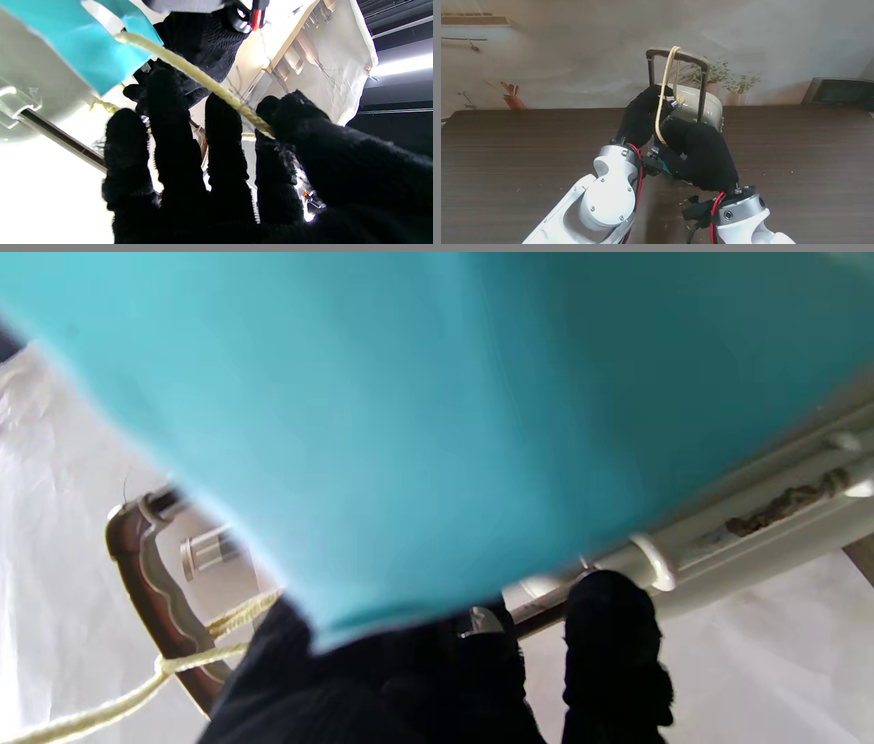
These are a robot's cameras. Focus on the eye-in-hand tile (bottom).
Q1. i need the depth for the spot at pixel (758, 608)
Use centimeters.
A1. 33.4 cm

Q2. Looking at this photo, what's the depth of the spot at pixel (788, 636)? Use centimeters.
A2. 32.2 cm

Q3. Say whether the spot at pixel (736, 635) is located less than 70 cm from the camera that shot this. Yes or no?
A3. Yes

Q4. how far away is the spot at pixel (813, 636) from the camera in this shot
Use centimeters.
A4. 31.7 cm

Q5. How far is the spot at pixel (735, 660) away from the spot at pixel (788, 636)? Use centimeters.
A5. 4.8 cm

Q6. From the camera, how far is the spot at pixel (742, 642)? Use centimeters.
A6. 33.1 cm

